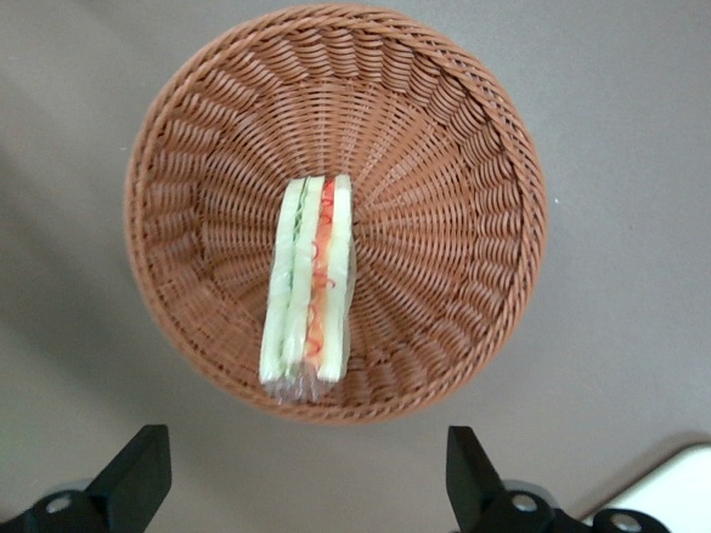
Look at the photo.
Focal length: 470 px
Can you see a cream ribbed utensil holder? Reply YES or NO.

NO

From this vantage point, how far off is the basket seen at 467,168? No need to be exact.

14 in

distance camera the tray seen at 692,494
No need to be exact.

17 in

